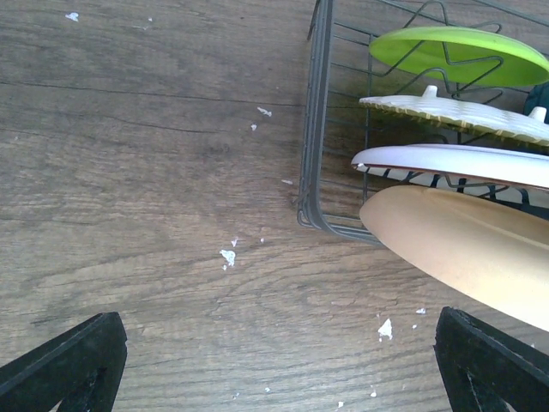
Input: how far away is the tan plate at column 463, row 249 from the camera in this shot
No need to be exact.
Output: roughly 0.17 m
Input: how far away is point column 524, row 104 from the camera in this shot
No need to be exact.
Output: roughly 0.41 m
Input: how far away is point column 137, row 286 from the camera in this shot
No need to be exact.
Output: roughly 0.27 m
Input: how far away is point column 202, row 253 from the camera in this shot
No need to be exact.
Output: roughly 0.29 m
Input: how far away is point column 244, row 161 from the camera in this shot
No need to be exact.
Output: roughly 0.31 m
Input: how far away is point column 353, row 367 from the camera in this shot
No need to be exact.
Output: roughly 0.30 m
